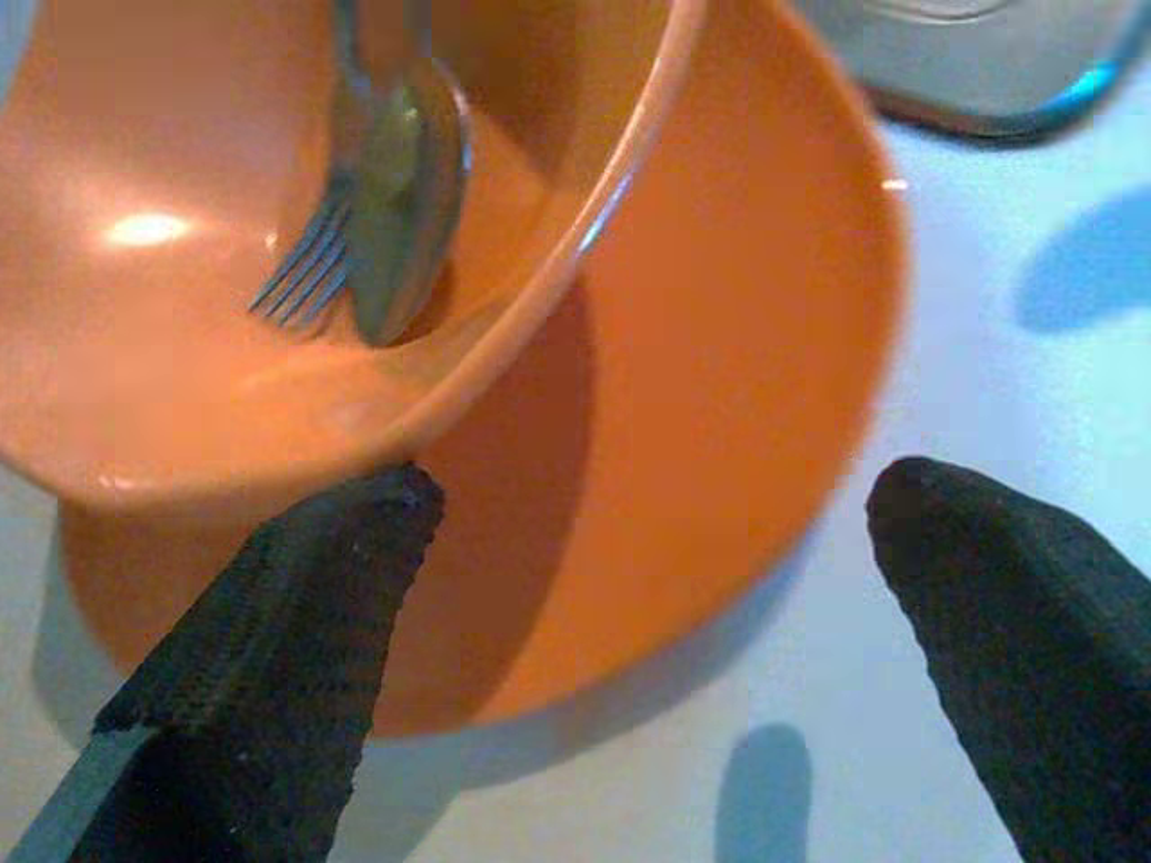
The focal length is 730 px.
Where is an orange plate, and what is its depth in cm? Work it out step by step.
Location: (673, 427)
Opposite edges: (465, 724), (860, 108)
Apparent size = sqrt((860 - 465)^2 + (724 - 108)^2) = 732 px
Actual size ≈ 14.9 cm
Depth = focal length * actual size / apparent size = 730 * 14.9 / 732 = 14.9 cm
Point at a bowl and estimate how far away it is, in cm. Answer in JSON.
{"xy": [110, 315], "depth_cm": 17.2}
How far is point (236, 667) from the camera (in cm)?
6.0
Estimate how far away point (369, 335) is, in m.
0.169
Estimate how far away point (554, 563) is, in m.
0.154
